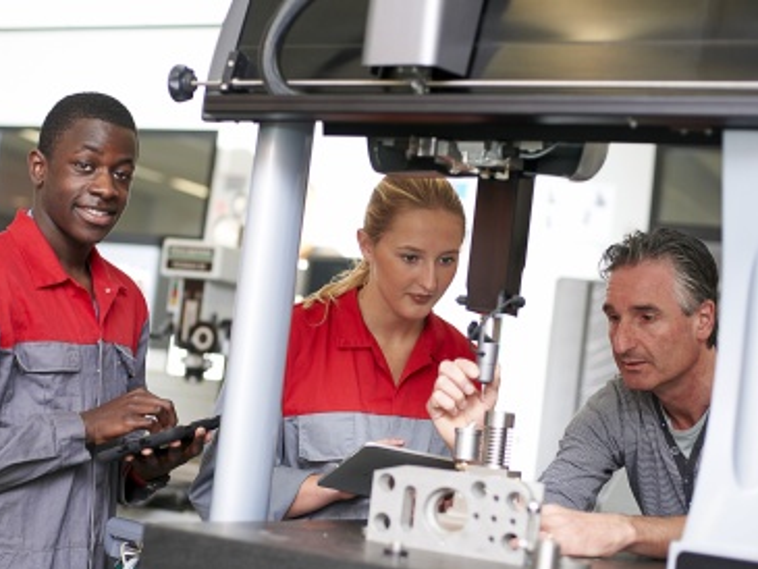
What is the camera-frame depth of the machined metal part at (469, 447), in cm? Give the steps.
Edges: (468, 426), (468, 464)
Actual span across the line of sight ~ 3.7 cm
Apparent span = 464 - 426 = 38 px
Focal length ~ 1320 px
Distance = focal length * actual span / apparent span = 1320 * 3.7 / 38 = 128.5 cm
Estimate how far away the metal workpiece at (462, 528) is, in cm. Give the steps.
Edges: (370, 497), (539, 522)
Actual span across the line of sight ~ 14.2 cm
Apparent span = sqrt((539 - 370)**2 + (522 - 497)**2) = 171 px
Distance = focal length * actual span / apparent span = 1320 * 14.2 / 171 = 109.6 cm
